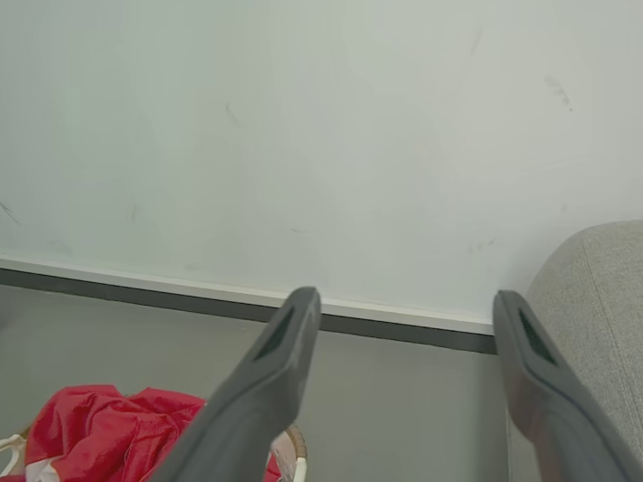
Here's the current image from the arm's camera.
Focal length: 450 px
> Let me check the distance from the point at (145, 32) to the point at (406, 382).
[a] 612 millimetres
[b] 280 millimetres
[a] 612 millimetres
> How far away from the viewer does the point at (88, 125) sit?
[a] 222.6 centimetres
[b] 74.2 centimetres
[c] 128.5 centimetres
[b] 74.2 centimetres
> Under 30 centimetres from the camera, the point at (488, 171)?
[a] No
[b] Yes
[a] No
